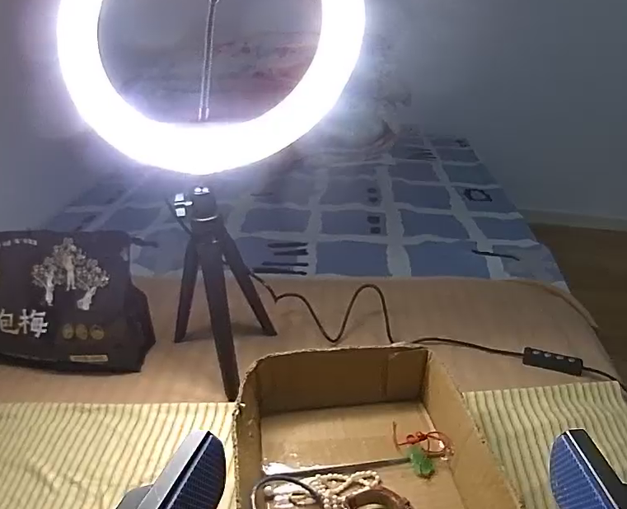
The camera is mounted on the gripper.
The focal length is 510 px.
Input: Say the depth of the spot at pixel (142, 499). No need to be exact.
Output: 9 centimeters
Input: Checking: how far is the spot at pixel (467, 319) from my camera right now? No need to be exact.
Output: 59 centimeters
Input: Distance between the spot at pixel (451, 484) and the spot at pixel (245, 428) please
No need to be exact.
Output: 17 centimeters
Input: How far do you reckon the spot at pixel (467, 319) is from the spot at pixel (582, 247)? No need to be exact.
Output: 123 centimeters
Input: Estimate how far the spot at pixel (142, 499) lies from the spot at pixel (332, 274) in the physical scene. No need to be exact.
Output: 64 centimeters
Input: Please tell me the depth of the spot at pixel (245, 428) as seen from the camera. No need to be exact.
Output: 38 centimeters
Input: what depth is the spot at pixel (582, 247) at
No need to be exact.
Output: 157 centimeters
